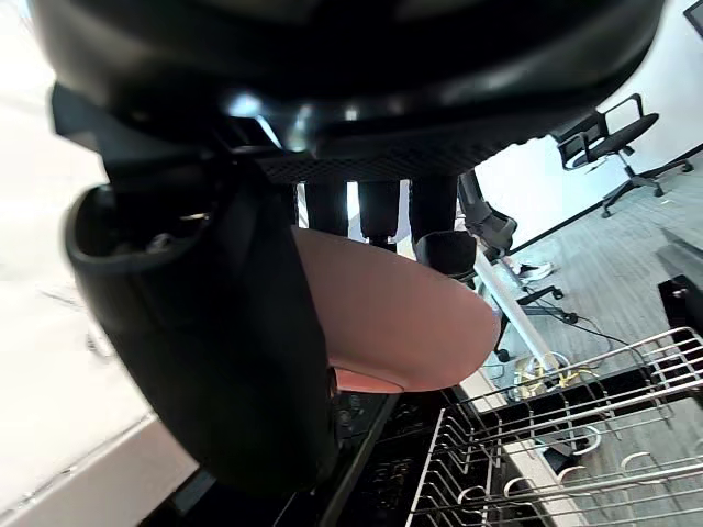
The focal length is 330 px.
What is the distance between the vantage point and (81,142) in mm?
51

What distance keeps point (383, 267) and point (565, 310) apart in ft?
6.39

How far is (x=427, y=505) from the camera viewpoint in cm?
40.2

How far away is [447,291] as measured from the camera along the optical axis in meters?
0.10

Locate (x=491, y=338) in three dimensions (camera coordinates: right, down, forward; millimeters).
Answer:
(46, 24, 114)

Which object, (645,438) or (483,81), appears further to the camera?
(645,438)

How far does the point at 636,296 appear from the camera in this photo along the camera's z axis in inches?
55.89

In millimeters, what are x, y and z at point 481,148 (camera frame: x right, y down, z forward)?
(26, -24, 68)

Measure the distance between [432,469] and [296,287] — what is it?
0.48 meters

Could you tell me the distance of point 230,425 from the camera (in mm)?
64

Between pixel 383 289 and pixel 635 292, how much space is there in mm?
1826

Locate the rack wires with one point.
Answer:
[549, 449]

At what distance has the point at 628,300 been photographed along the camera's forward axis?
4.690 ft

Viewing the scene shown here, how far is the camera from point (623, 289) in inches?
60.46

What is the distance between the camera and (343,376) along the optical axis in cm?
11.0

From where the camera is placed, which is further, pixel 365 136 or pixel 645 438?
pixel 645 438

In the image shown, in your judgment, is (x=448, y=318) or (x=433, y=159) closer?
(x=433, y=159)

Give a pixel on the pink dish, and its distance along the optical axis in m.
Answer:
(406, 318), 0.097 m
